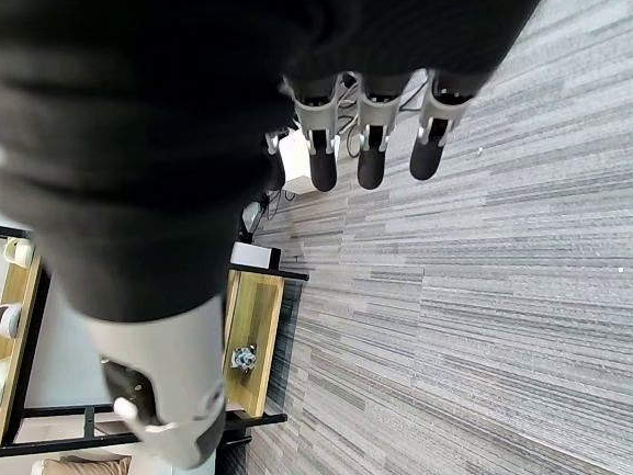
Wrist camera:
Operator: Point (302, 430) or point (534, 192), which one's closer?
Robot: point (534, 192)
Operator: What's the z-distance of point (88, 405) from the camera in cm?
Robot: 110.7
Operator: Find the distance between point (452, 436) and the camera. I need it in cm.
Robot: 72.1
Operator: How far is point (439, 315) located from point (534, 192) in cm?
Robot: 32.8
